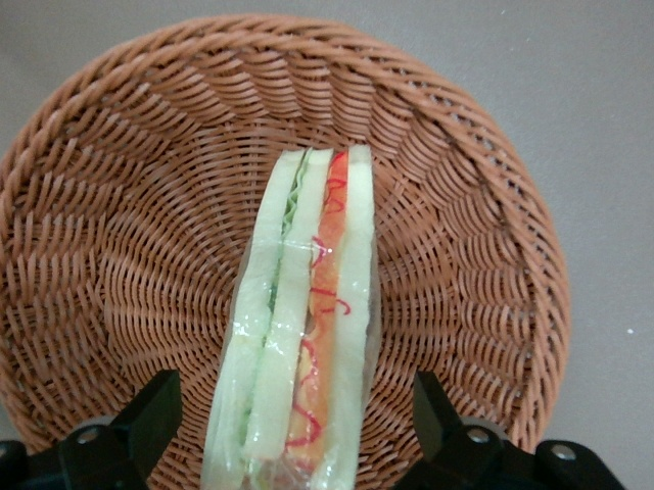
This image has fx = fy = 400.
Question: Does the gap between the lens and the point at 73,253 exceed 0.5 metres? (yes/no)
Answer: No

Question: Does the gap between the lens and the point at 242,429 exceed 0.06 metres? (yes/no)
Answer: Yes

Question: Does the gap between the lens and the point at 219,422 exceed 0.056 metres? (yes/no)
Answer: Yes

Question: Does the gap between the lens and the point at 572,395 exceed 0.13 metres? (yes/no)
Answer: Yes

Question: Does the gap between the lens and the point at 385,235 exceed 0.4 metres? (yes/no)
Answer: No

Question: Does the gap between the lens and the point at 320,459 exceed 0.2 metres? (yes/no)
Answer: No

